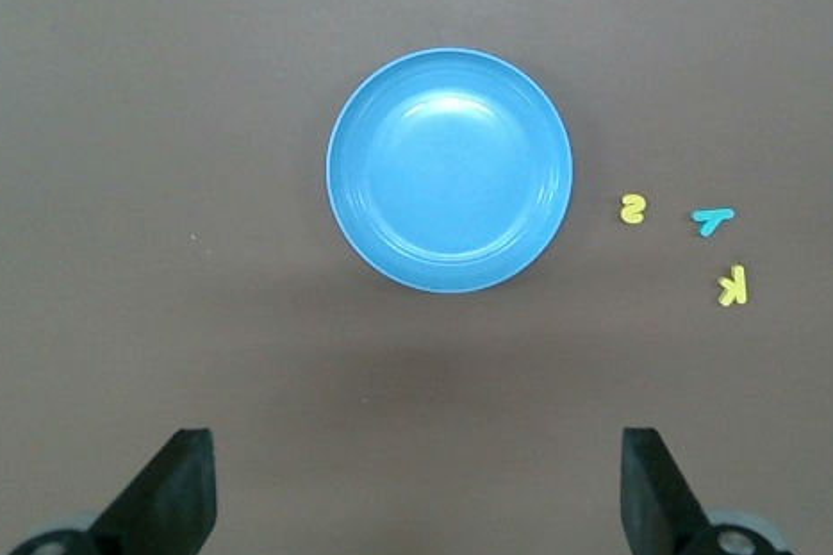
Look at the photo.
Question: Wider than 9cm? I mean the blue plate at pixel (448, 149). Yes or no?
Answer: yes

